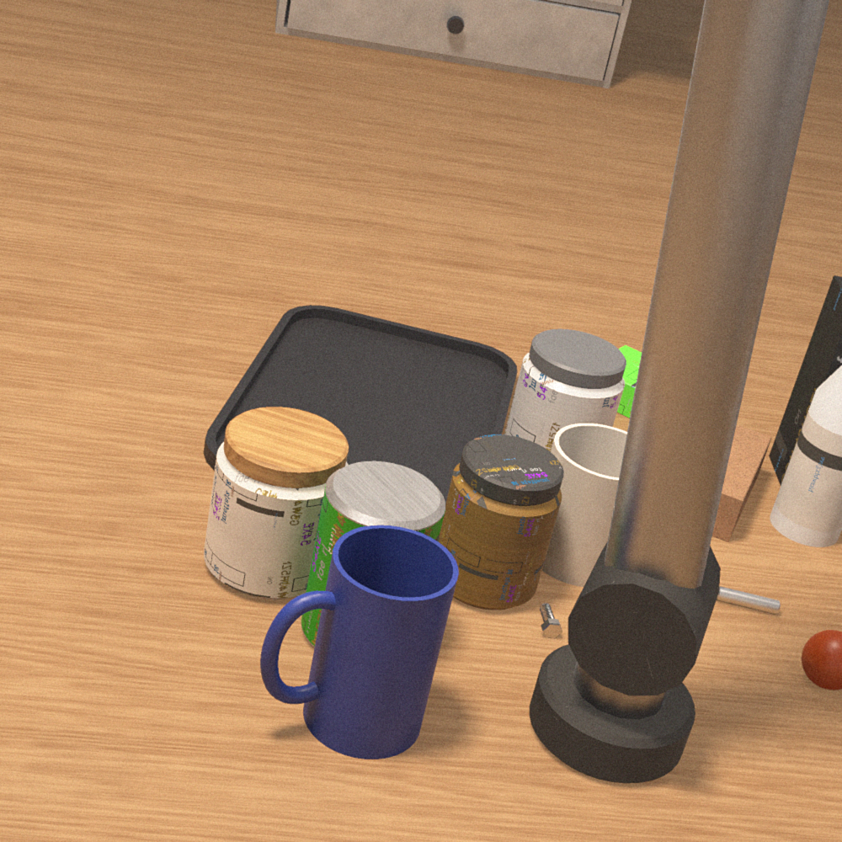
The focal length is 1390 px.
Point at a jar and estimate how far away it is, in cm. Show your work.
Location: (501, 519)
Edges: (477, 607), (519, 438)
Size in the image = √((519 - 477)² + (607 - 438)²) = 174 px
Real size ≈ 11.7 cm
Distance = focal length · real size / size in the image = 1390 · 11.7 / 174 = 93.5 cm
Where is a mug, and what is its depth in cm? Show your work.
Location: (370, 641)
Edges: (327, 746), (381, 525)
Size in the image = √((381 - 327)² + (746 - 525)²) = 228 px
Real size ≈ 13.0 cm
Distance = focal length · real size / size in the image = 1390 · 13.0 / 228 = 79.3 cm
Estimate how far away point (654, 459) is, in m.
0.740
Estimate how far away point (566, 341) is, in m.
1.108
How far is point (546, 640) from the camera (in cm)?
92.5
